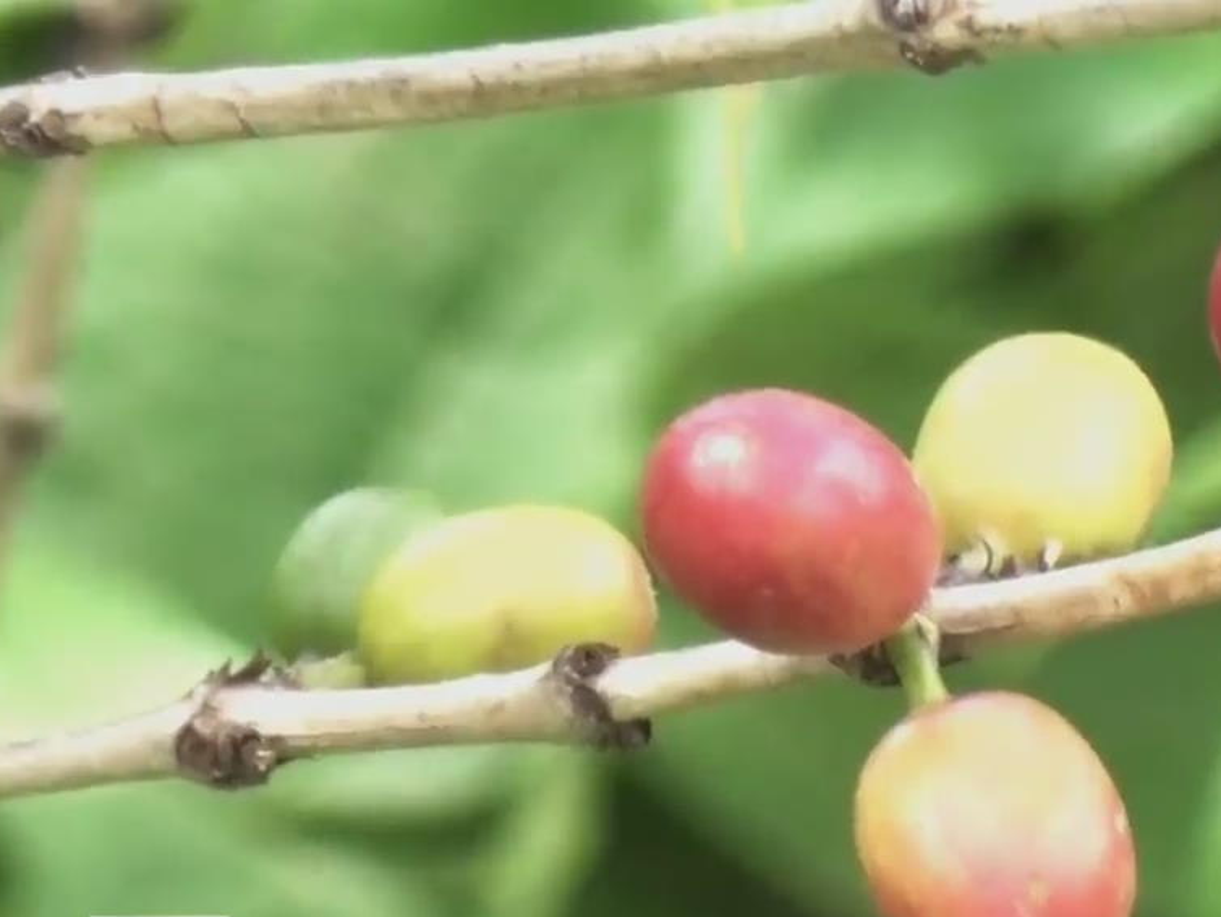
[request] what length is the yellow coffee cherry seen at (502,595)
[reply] approx. 1.5 centimeters
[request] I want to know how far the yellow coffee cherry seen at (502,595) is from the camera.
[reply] approx. 16.8 centimeters
